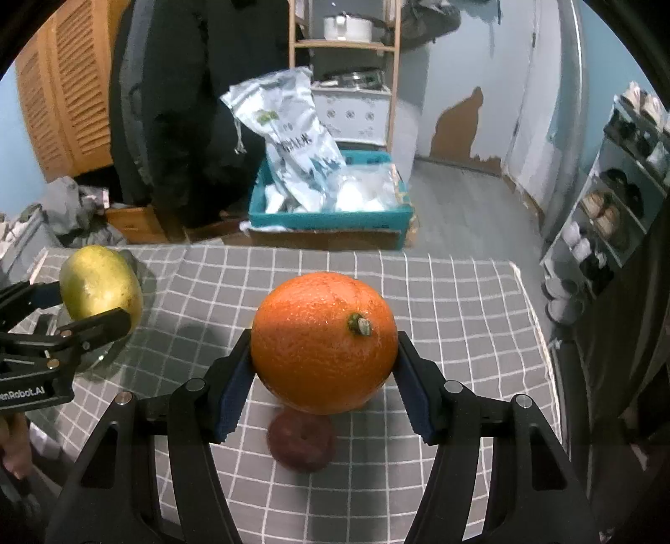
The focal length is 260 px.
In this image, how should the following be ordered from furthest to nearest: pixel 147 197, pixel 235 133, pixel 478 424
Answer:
pixel 147 197 → pixel 235 133 → pixel 478 424

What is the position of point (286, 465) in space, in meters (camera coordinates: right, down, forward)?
(-0.034, 0.177, 0.185)

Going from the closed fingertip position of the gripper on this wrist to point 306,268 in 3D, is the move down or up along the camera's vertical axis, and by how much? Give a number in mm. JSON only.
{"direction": "up", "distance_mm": 40}

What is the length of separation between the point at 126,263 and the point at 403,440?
1.046 feet

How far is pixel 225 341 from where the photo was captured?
1.049ft

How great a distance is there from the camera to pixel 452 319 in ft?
1.108

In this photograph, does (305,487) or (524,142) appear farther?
(524,142)

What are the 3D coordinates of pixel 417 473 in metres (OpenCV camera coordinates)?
(0.103, 0.223, 0.206)

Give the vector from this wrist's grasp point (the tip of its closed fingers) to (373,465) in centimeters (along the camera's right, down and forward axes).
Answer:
(5.2, 17.5, 8.8)

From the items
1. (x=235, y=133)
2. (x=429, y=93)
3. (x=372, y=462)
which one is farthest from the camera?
(x=429, y=93)

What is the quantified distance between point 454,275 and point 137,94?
798mm

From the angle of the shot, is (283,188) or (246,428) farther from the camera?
(283,188)

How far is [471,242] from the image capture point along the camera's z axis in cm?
99.2

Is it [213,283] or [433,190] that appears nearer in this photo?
[213,283]

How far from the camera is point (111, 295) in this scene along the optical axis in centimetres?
11.8

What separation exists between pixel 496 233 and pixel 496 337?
3.219ft

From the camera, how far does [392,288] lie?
36.7cm

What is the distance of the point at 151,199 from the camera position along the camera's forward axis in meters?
0.767

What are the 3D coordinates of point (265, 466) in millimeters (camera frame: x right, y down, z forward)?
(-64, 212, 216)

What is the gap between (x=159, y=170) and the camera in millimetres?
511

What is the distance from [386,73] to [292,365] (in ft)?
3.281

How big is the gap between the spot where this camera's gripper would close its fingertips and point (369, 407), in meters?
0.196

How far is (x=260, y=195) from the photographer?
592 mm

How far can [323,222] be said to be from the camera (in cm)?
52.6

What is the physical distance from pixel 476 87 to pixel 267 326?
171.9cm

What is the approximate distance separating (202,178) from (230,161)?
4.94 inches

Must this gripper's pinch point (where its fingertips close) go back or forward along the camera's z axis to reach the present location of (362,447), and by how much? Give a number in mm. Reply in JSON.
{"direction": "forward", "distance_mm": 106}
